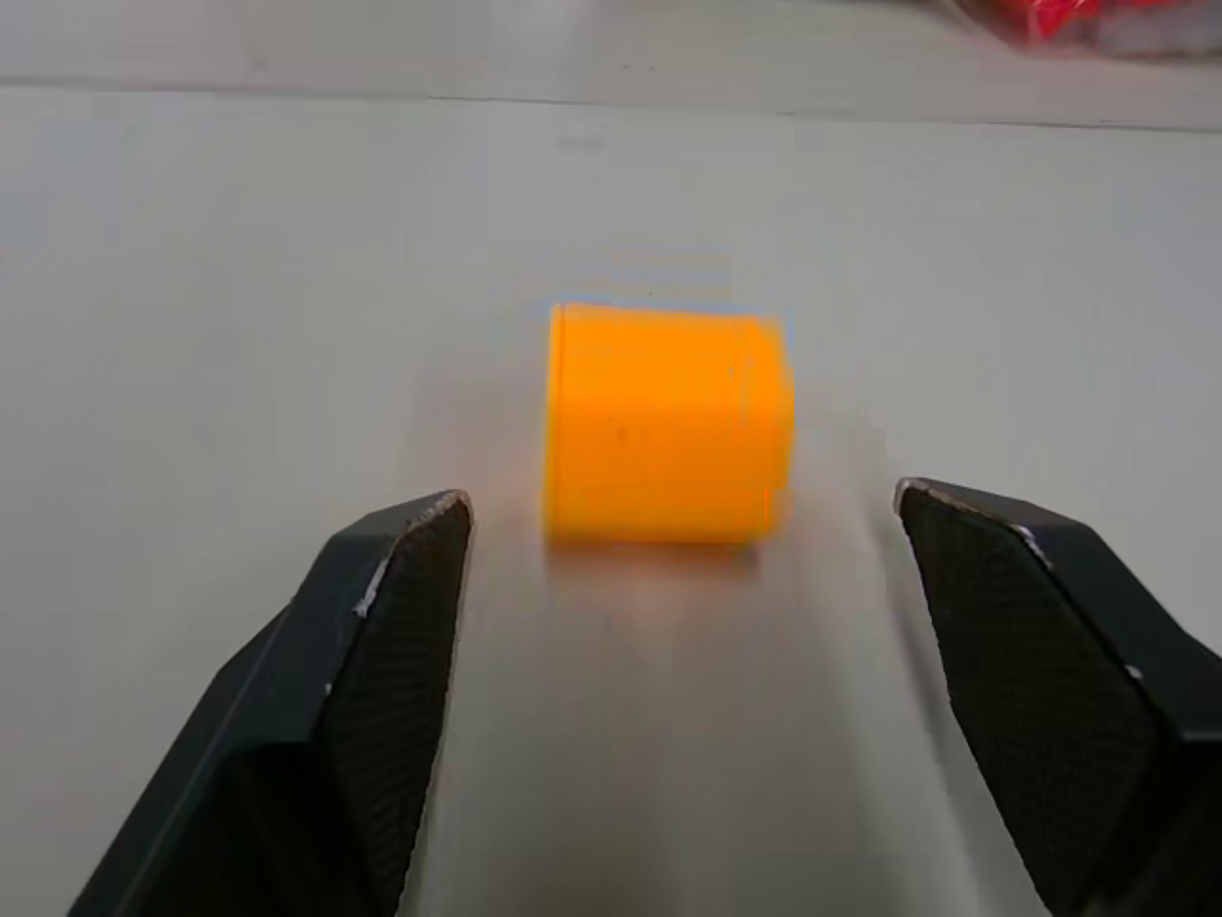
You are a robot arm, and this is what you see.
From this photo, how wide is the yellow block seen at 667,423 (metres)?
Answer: 0.032m wide.
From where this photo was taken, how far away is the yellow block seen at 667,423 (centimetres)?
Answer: The camera is 9.6cm from the yellow block seen at 667,423.
